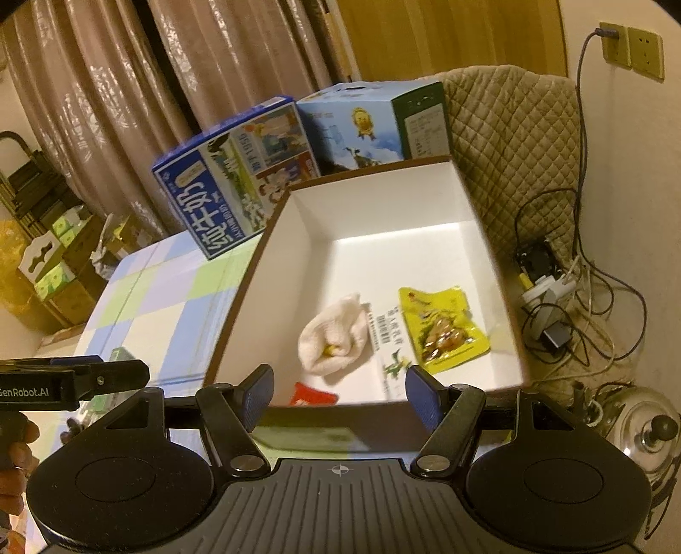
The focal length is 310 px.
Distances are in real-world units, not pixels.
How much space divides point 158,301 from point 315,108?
478mm

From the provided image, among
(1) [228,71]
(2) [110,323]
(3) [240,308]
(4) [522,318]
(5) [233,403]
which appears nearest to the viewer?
(5) [233,403]

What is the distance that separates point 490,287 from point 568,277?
1.311 ft

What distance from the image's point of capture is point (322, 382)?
1.148 ft

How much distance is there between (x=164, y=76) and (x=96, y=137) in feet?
1.809

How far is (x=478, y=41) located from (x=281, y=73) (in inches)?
41.46

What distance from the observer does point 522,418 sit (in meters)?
0.068

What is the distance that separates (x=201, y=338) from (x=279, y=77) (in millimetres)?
1328

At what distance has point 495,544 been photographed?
3.4 cm

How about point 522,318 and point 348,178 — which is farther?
point 522,318

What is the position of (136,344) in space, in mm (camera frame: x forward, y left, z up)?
(503, 372, -91)

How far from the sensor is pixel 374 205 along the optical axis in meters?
0.464

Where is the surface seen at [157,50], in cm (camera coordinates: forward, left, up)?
(101.7, 87.7, 118.6)

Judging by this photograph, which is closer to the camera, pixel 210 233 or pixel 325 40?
pixel 210 233

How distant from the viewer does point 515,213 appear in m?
0.667

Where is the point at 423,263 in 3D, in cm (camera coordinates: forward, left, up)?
(43.0, -11.8, 4.3)

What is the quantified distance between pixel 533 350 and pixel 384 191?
0.478 m

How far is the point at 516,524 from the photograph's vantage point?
1.45 inches

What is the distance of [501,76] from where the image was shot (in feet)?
1.564

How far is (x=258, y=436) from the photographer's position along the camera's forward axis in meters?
0.273

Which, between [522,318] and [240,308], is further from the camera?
[522,318]

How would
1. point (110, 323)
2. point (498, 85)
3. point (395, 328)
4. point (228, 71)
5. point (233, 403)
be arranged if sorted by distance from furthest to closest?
1. point (228, 71)
2. point (110, 323)
3. point (498, 85)
4. point (395, 328)
5. point (233, 403)

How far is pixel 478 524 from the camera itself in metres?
0.039
